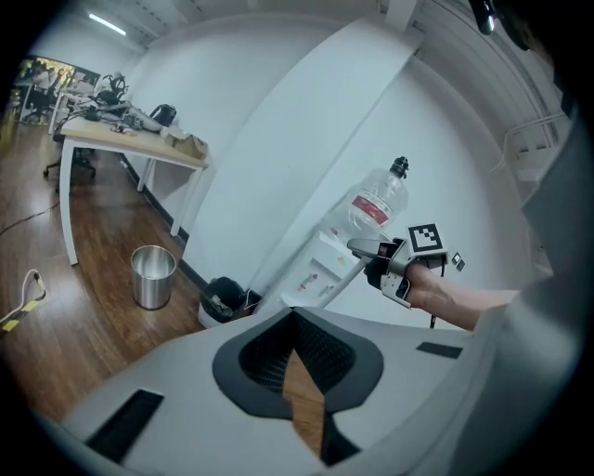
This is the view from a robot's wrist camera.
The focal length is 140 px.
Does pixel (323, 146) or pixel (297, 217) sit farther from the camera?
pixel (297, 217)

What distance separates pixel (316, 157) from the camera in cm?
63.2

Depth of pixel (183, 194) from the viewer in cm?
109.0

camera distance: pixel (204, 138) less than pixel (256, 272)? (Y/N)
N

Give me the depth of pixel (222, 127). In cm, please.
91.5

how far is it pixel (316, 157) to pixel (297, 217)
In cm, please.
41.1

